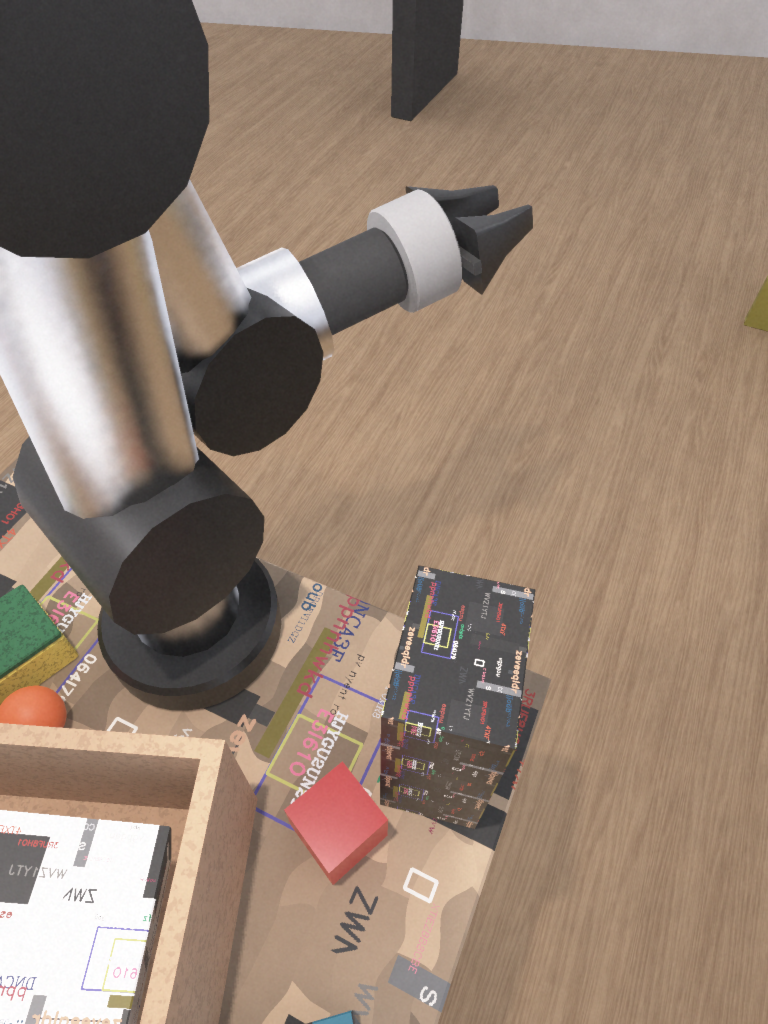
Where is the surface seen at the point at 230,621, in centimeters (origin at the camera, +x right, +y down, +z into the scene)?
(-10.9, 7.8, 48.2)

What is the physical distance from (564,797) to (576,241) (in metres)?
1.53

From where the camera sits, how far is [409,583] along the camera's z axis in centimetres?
125.2

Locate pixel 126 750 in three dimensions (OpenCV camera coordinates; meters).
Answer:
(-0.133, 0.124, 0.351)

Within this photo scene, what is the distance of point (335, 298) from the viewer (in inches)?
17.14

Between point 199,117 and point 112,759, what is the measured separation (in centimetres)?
30.8

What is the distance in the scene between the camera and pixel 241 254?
1.88 metres

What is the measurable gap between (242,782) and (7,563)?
0.985 ft

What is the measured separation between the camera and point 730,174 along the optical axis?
7.107 feet

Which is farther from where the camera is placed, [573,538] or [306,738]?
[573,538]

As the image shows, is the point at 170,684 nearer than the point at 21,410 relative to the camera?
No

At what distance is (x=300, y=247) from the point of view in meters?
1.90

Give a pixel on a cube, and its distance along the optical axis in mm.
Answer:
(337, 822), 401 mm

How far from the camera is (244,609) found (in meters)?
0.50

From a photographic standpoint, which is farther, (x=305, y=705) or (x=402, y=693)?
(x=305, y=705)

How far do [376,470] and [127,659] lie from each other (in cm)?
97.5

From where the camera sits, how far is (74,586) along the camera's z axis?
54.6 cm

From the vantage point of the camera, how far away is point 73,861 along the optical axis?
312 mm
